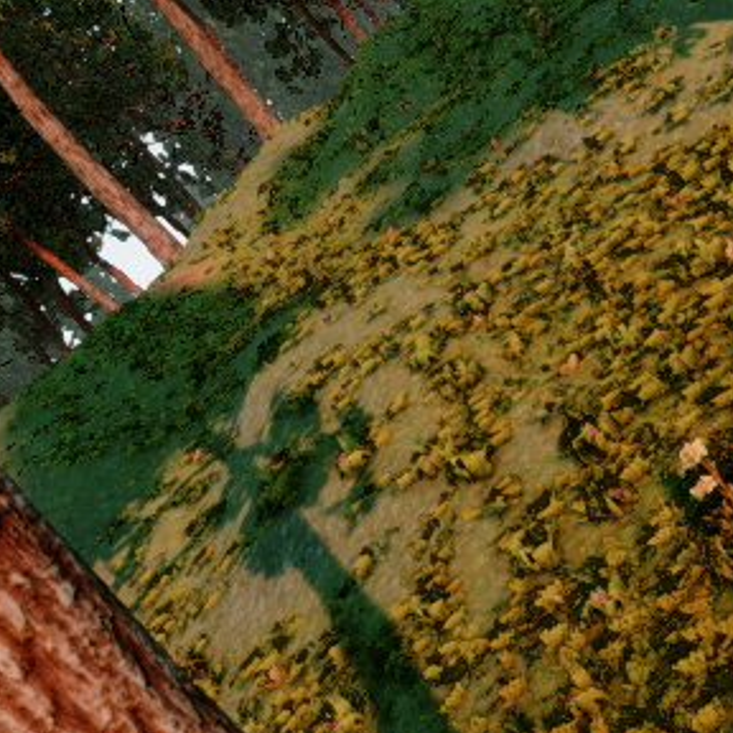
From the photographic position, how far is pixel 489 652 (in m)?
7.12

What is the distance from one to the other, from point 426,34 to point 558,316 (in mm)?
20635

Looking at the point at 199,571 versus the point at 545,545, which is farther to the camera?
the point at 199,571

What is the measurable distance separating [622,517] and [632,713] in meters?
2.23

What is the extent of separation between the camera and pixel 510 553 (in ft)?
25.3

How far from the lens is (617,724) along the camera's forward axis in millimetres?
5284

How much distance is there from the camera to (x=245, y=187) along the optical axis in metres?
29.7

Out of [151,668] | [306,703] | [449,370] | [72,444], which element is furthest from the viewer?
[72,444]

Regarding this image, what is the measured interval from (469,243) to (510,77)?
726 cm

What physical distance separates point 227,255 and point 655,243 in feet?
56.6

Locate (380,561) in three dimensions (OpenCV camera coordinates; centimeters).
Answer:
(22, 234, 971)

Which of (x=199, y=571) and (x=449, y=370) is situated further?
(x=199, y=571)

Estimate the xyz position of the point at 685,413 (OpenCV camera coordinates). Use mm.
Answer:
(3165, 467, 7614)

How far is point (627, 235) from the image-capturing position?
1141 centimetres

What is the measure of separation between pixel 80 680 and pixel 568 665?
394cm

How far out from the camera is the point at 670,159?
12.6m

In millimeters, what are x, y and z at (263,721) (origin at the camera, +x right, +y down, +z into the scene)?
(-1126, 4115, 9542)

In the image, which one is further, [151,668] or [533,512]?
[533,512]

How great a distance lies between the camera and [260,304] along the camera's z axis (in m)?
21.1

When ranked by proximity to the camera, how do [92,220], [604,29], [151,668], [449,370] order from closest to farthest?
1. [151,668]
2. [449,370]
3. [604,29]
4. [92,220]

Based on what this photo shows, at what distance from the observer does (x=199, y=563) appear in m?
13.9

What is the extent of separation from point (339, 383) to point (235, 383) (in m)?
4.92

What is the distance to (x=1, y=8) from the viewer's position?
6466cm
